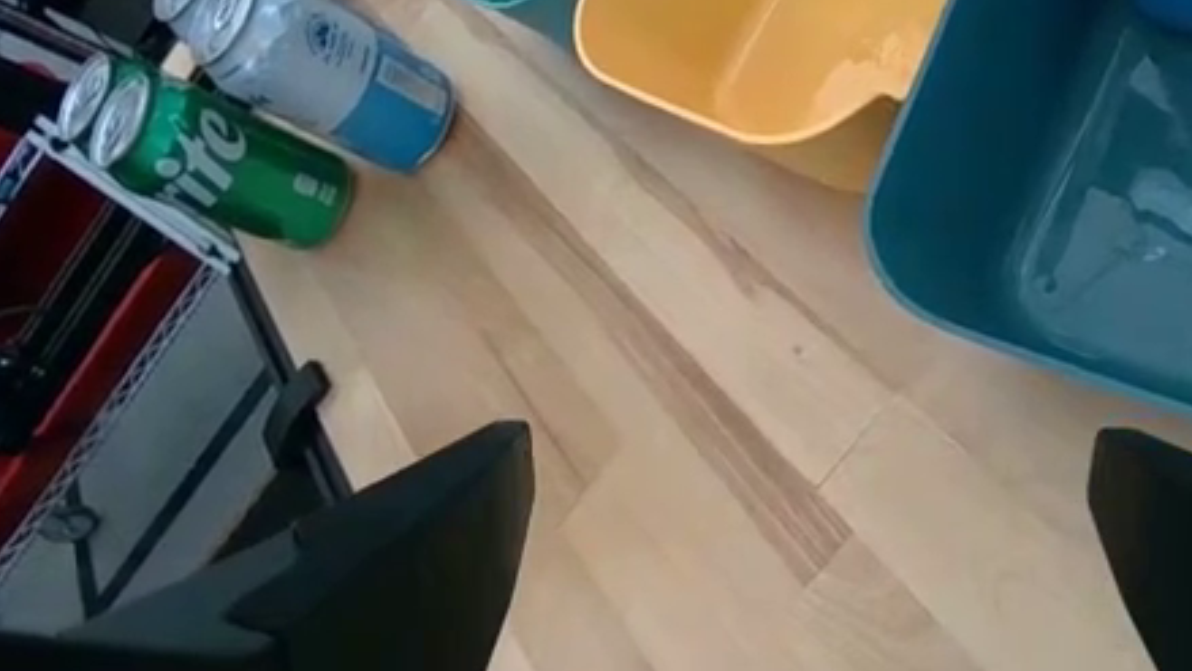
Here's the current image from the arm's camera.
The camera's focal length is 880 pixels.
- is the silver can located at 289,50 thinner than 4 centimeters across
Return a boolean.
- false
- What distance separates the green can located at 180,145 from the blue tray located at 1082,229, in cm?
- 43.3 centimeters
